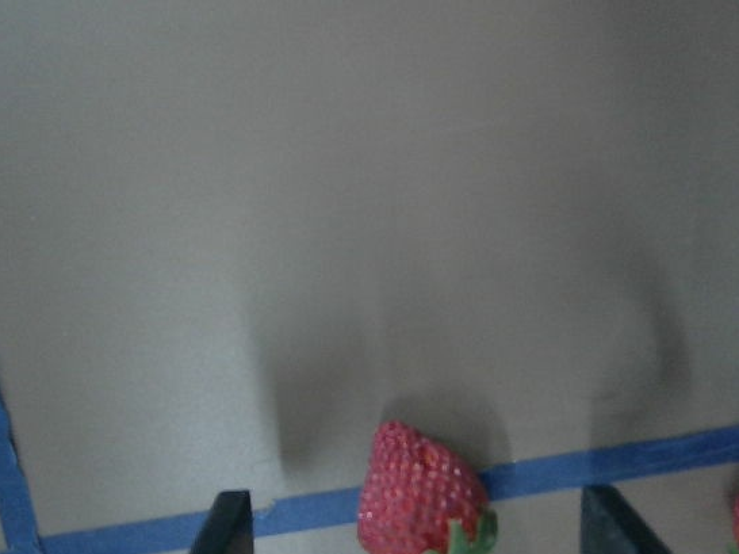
Question: distance from camera to the surface at (186, 301) (meters)? Digits only.
Answer: 0.162

Question: distance from camera to the surface at (393, 86) (meters)? Digits only.
Answer: 0.155

Question: distance from camera to the surface at (401, 274) (meters)? Digits only.
Answer: 0.161

Question: distance from camera to the surface at (299, 102) (meters)? Digits only.
Answer: 0.156

Question: distance from camera to the surface at (4, 6) (meters)? Digits only.
Answer: 0.155

